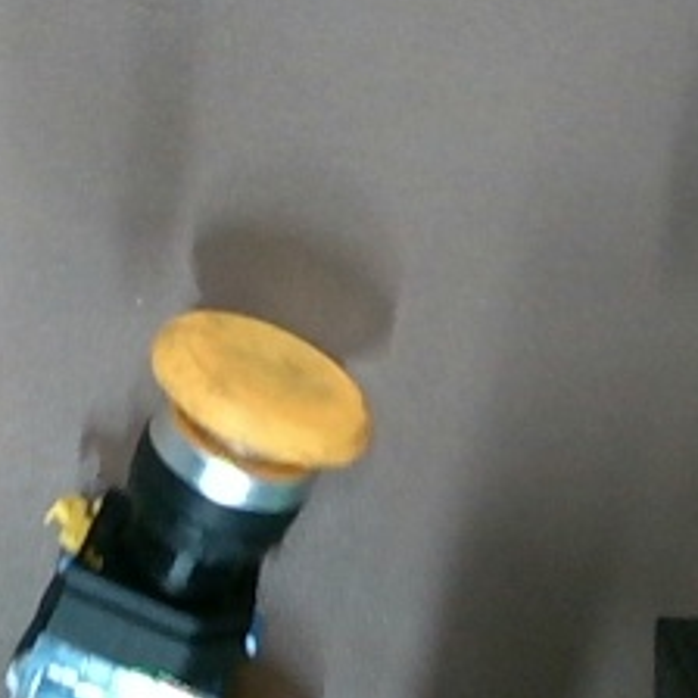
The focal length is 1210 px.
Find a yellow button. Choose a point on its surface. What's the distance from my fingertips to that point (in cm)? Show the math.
Where the fingertips would meet: at (301, 643), depth ≈ 16.4 cm
Yellow button: at (266, 394), depth ≈ 18.7 cm
Ahead = object depth − fingertip depth = 18.7 − 16.4 = 2.3 cm
Right of the fingertips ≈ -0.7 cm
Down from the fingertips ≈ -3.0 cm
Straight-line distance = √(ahead² + right² + down²) = √(2.3² + (-0.7)² + (-3.0)²) = 3.8 cm
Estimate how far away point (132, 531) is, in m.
0.20
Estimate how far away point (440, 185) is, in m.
0.21
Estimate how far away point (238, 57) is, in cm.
20.4
